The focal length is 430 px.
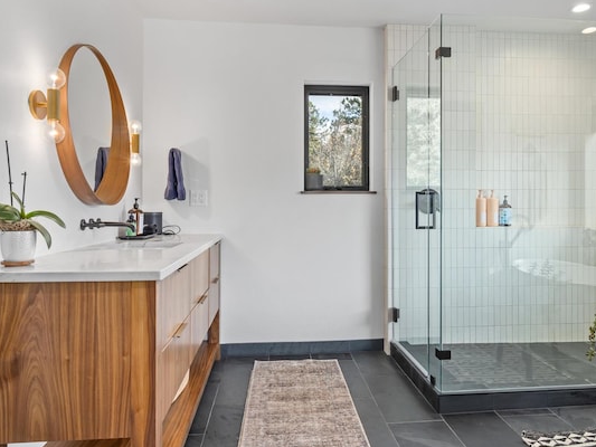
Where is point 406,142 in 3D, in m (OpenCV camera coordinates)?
(0.78, -0.58, 3.04)

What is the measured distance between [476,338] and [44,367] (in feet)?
7.54

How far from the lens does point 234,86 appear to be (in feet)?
10.6

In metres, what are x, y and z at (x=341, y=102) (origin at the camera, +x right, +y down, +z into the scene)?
(0.35, -0.96, 3.37)

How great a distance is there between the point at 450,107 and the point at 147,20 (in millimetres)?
2266

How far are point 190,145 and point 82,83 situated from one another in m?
1.10

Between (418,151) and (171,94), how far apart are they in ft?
6.05

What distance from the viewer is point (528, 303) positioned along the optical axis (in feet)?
8.67

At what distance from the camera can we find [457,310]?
2589mm

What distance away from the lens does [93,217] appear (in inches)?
93.7

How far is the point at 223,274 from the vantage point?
10.6 feet

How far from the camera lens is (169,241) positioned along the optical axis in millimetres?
2497

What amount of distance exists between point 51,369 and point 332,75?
8.85 feet

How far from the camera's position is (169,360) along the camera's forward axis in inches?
63.1

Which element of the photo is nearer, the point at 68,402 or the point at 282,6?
the point at 68,402

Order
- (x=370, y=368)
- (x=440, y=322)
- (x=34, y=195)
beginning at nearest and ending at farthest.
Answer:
(x=34, y=195) → (x=440, y=322) → (x=370, y=368)

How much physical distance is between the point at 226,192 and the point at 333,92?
1154 mm

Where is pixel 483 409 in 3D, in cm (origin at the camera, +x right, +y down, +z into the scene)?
(99, 99, 223)

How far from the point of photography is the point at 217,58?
10.6 feet

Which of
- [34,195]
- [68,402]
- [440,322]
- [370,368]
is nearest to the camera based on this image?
[68,402]

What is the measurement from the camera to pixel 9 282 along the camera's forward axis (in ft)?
4.49

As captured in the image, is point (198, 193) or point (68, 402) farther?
point (198, 193)

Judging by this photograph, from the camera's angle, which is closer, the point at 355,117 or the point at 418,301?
the point at 418,301
